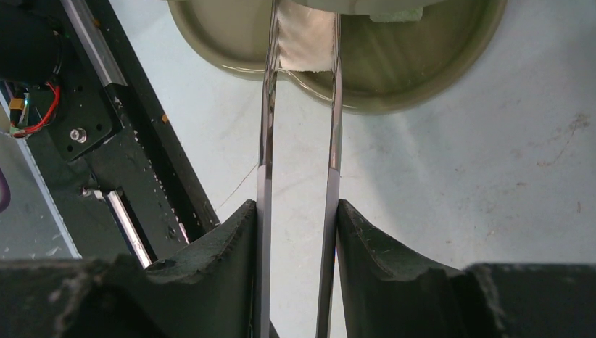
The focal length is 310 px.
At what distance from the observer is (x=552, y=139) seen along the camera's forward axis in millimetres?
206

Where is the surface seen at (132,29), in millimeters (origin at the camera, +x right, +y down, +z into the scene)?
(-148, -125, 277)

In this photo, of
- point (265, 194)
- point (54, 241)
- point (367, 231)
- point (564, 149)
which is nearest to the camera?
point (367, 231)

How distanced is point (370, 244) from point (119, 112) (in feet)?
0.90

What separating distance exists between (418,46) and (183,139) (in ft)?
0.66

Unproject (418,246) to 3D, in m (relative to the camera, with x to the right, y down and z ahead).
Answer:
(0.090, 0.058, 0.233)

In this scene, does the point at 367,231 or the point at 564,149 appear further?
the point at 564,149

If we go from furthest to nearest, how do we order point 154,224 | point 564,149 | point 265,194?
point 154,224
point 564,149
point 265,194

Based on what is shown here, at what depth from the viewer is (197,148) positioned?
270 millimetres

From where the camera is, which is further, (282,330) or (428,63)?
(282,330)

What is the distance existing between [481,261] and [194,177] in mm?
240

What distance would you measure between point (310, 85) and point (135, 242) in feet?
0.71

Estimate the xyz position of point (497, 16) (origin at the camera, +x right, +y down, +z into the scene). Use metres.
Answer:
(0.129, -0.099, 0.201)

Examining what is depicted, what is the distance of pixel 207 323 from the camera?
74 millimetres

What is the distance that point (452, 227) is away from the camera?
226mm

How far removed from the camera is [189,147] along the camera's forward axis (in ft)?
0.89

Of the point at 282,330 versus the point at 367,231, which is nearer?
the point at 367,231

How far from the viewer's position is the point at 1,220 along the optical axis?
1.073ft

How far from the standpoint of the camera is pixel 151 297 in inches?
1.91

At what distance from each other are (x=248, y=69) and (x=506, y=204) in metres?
0.21

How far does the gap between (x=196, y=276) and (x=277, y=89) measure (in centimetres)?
20.1

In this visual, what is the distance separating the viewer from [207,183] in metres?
0.27

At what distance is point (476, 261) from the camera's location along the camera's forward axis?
224 mm
